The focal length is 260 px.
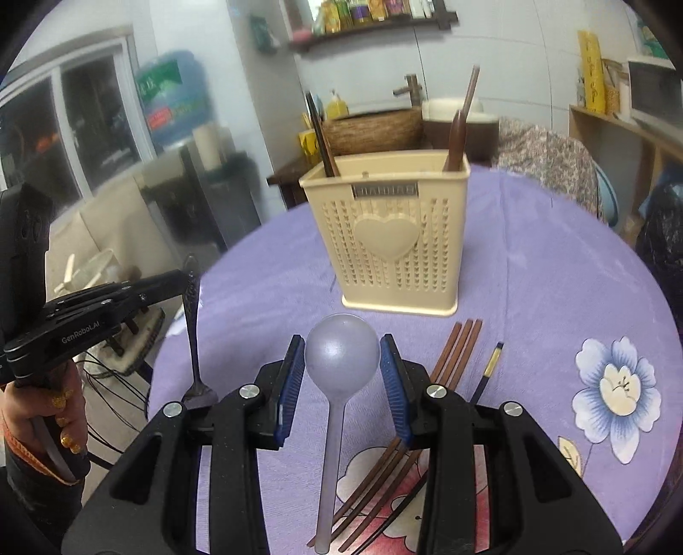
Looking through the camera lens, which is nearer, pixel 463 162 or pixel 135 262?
pixel 463 162

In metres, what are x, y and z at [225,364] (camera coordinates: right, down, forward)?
(-0.136, 0.104, 0.273)

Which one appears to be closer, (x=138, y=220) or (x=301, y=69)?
(x=138, y=220)

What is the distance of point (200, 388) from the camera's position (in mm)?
199

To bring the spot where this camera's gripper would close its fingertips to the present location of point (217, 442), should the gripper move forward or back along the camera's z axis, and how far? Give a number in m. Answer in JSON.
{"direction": "back", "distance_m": 0.076}

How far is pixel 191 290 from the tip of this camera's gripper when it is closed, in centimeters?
12.5

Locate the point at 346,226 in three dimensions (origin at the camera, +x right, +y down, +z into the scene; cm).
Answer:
(0.4, -4.3, 23.0)

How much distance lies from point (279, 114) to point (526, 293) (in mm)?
1104

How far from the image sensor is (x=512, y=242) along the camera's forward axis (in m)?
0.323

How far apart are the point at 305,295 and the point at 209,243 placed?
2.705ft

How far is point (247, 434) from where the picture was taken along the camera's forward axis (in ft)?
0.198

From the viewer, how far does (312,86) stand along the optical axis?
3.392 ft

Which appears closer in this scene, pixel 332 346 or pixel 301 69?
pixel 332 346

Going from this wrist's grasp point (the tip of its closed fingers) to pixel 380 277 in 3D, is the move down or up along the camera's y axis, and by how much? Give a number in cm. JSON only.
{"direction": "up", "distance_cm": 3.5}

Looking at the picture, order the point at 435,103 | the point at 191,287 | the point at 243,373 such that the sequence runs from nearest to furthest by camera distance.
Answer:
the point at 191,287 < the point at 243,373 < the point at 435,103

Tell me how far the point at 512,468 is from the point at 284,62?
1380mm

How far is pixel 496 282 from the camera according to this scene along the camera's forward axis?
279 mm

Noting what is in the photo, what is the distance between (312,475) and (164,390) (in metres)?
0.220

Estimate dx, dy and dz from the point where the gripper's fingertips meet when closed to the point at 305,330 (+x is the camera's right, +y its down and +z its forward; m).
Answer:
(-0.043, 0.026, 0.163)

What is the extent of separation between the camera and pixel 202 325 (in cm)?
33.3

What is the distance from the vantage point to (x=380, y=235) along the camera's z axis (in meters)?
0.223

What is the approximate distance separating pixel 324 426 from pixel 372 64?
4.199 feet

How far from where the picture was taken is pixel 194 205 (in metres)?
0.867

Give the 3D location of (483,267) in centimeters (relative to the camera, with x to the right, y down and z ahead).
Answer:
(18.1, -1.0, 30.2)

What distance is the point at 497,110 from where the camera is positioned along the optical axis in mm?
828

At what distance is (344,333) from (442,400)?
0.206 ft

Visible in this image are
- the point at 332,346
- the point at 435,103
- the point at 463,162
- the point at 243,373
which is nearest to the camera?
the point at 332,346
